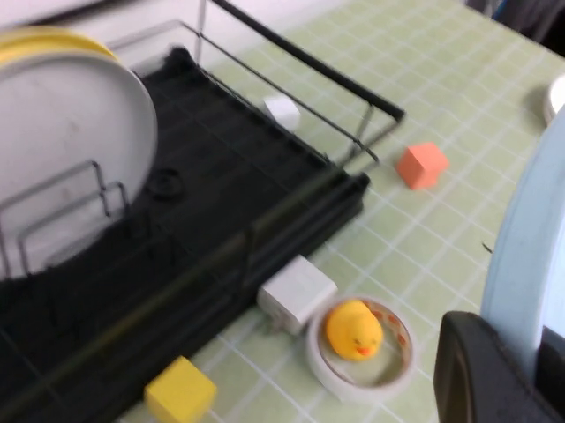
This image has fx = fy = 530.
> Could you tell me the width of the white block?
60 mm
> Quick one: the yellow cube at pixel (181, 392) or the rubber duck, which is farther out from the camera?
The rubber duck
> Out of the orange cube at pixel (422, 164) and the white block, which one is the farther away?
The orange cube
